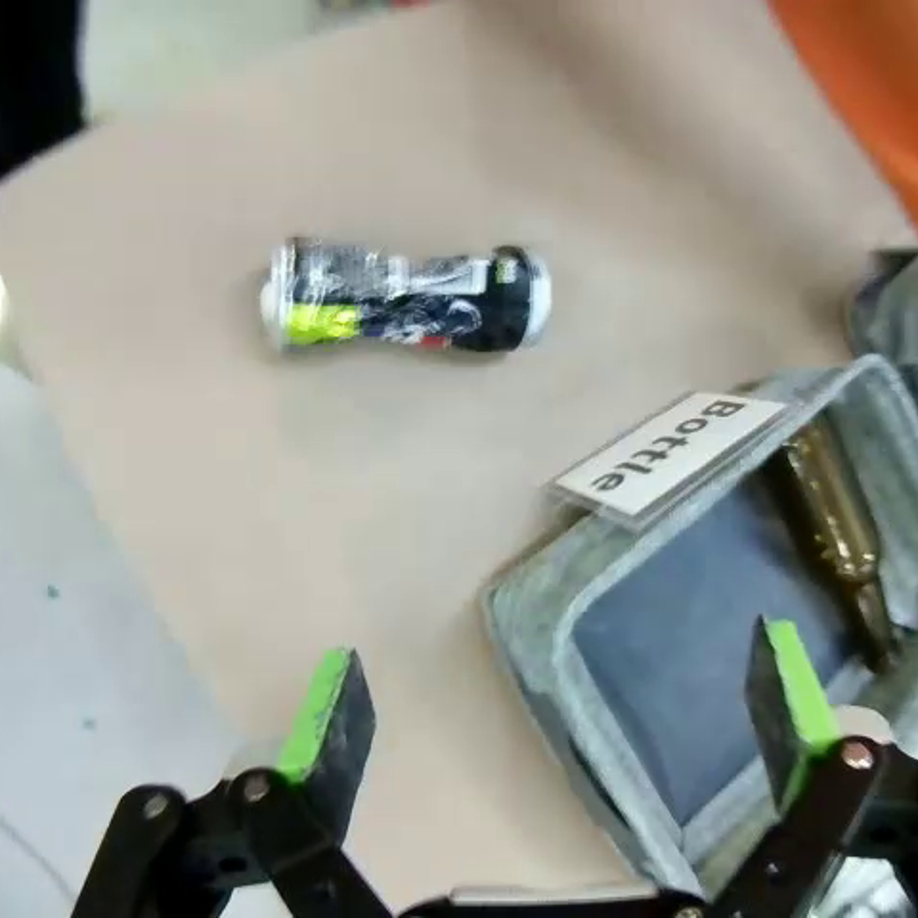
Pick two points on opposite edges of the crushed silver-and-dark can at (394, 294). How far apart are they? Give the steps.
True span: about 13.6 cm
Edge pixels: (263, 292), (549, 297)
Span in the image = sqrt((549 - 263)^2 + (297 - 292)^2) = 286 px
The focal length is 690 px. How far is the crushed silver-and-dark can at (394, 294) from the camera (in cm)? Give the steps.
Depth = focal length * true span / span in the image = 690 * 13.6 / 286 = 32.8 cm
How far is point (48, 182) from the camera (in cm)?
32.8
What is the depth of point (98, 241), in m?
0.332
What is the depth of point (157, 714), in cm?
114.2
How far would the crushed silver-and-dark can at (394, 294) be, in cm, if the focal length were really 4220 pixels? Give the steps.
Depth = focal length * true span / span in the image = 4220 * 13.6 / 286 = 200.7 cm
